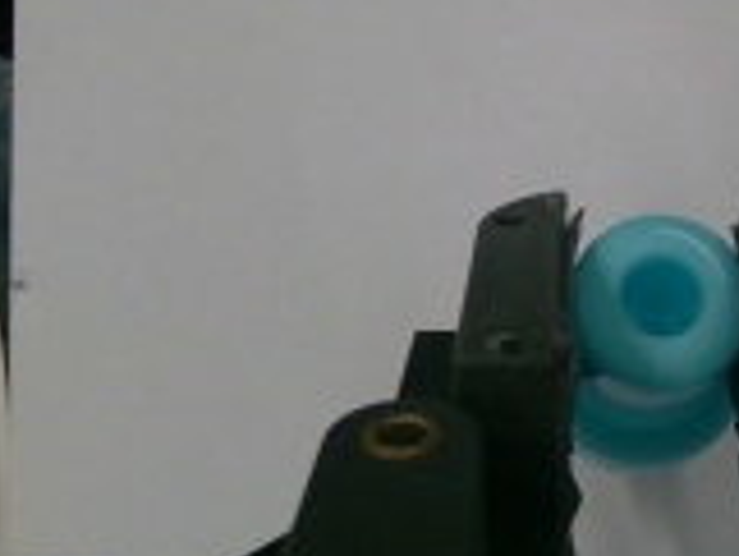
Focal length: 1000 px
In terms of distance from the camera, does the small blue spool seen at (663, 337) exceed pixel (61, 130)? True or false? false
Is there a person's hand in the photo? No, there is no hand in view.
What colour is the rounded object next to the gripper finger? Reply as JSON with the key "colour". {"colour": "light blue"}
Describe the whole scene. A dark gripper finger reaches up from the bottom of the view, beside a shiny turquoise object with a round hollow in its end. Part of another dark shape shows at the right edge, on the other side of the object. Behind them is a plain, pale grey surface, with a darker strip along the left edge.
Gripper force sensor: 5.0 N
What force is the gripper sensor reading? 5.0 N
